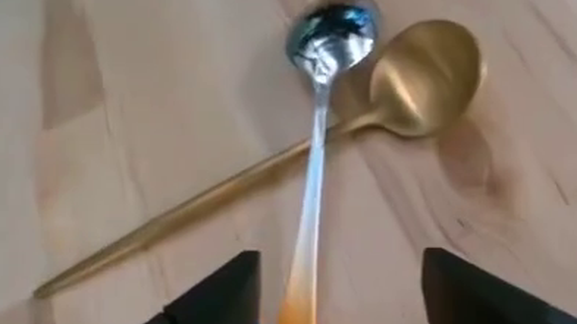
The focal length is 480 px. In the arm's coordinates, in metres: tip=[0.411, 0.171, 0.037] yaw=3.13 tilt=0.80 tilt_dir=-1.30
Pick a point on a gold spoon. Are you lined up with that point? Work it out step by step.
Gold spoon: pixel (426, 79)
Spot straight below the gripper: (372, 300)
Offset right in the image ≈ 0.023 m
Offset up in the image ≈ 0.070 m
Image right, in the arm's axes = (cos(yaw), sin(yaw)) = (cos(3.13), sin(3.13)) = (-1.000, 0.012)
Image up, in the arm's axes = (-sin(yaw), cos(yaw)) = (-0.012, -1.000)
Move = offset right * image right + offset up * image up = 0.023 * (-1.000, 0.012) + 0.070 * (-0.012, -1.000) = (-0.024, -0.070) m
Target = tip + move = (0.411, 0.171) + (-0.024, -0.070) = (0.387, 0.101) m
Length of the move = sqrt((-0.024)^2 + (-0.070)^2) = 0.074 m
Lined up (within 0.02 m)? 0.074 >= 0.02, so no
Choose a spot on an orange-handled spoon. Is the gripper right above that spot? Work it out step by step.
Orange-handled spoon: pixel (311, 188)
Spot straight below the gripper: (372, 300)
Offset right in the image ≈ -0.018 m
Offset up in the image ≈ 0.038 m
Image right, in the arm's axes = (cos(yaw), sin(yaw)) = (cos(3.13), sin(3.13)) = (-1.000, 0.012)
Image up, in the arm's axes = (-sin(yaw), cos(yaw)) = (-0.012, -1.000)
Move = offset right * image right + offset up * image up = -0.018 * (-1.000, 0.012) + 0.038 * (-0.012, -1.000) = (0.018, -0.038) m
Target = tip + move = (0.411, 0.171) + (0.018, -0.038) = (0.429, 0.133) m
Length of the move = sqrt(0.018^2 + (-0.038)^2) = 0.042 m
Lined up (within 0.02 m)? 0.042 >= 0.02, so no
